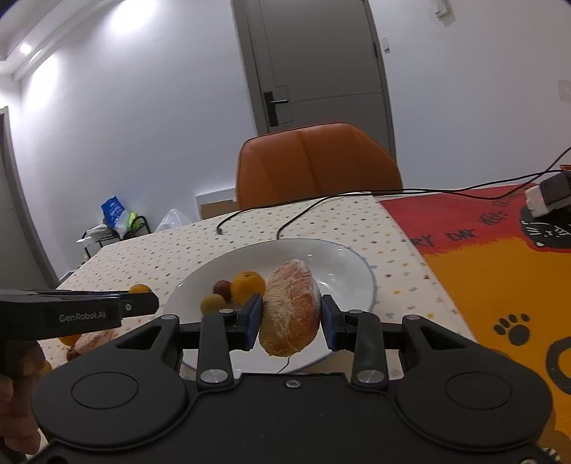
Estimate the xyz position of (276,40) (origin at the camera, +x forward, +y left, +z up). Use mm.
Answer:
(1391, 107, 1266)

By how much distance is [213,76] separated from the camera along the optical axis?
1.486m

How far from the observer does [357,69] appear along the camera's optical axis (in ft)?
4.803

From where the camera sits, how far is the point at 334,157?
0.752 m

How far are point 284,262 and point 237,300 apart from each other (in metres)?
0.080

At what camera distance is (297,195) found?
72.4 centimetres

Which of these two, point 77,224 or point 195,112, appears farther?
point 77,224

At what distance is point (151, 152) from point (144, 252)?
1522mm

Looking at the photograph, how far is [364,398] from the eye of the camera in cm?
4.9

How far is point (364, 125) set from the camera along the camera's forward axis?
5.325ft

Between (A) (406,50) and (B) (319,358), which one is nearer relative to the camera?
(B) (319,358)

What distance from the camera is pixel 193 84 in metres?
1.501

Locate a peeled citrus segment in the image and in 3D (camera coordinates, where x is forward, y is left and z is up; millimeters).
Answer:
[291, 303], at (128, 1, -33)

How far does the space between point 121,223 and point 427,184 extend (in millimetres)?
2054

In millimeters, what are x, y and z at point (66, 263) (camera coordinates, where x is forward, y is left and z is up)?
(2075, 2432, -293)

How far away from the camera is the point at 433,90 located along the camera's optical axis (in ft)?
3.217

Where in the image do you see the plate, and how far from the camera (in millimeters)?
[343,261], 285 millimeters

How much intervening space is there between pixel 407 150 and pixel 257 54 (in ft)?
3.727
